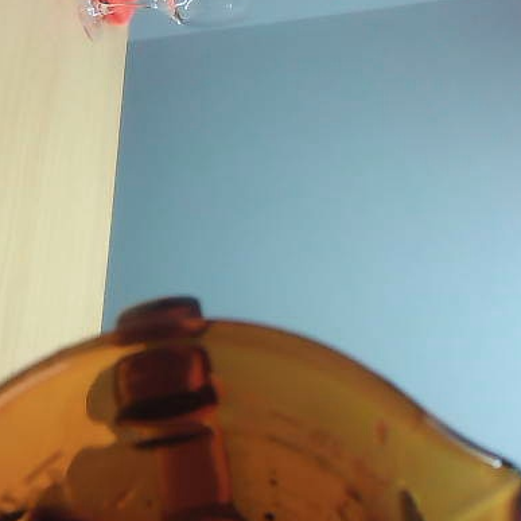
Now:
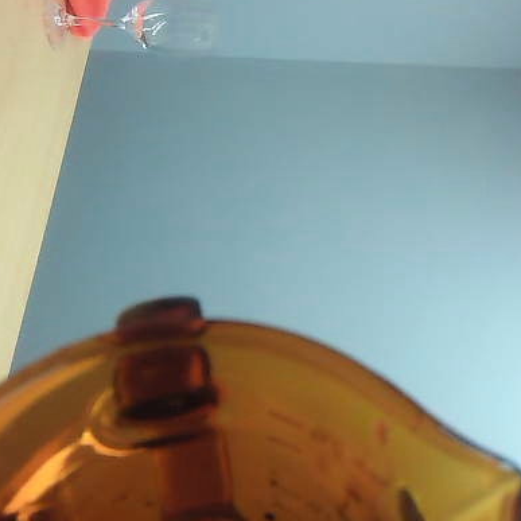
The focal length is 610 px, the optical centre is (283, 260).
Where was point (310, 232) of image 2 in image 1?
[370, 190]
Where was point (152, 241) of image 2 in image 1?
[215, 220]
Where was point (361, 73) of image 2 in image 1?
[404, 18]
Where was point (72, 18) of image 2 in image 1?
[105, 6]
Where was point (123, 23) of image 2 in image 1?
[155, 3]
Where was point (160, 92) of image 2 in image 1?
[203, 70]
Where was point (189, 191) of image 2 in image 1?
[243, 166]
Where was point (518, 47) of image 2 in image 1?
out of view
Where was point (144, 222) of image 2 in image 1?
[204, 203]
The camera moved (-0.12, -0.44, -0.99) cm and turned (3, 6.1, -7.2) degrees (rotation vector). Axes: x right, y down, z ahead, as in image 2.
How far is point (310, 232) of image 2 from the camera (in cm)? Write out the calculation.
Same point in image 1: (370, 190)
Lens distortion: small
Without the rotation = (370, 190) rotated by (-3, -6.1, 7.2) degrees = (310, 230)
Shift in y = 230 - 232 = -2 px, too small to triangulate
Depth by eye ≈ 212.1 cm
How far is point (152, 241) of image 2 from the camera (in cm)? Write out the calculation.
Same point in image 1: (215, 220)
Lens distortion: small
Without the rotation = (215, 220) rotated by (-3, -6.1, 7.2) degrees = (152, 239)
Shift in y = 239 - 241 = -2 px, too small to triangulate
Depth by eye ≈ 206.2 cm
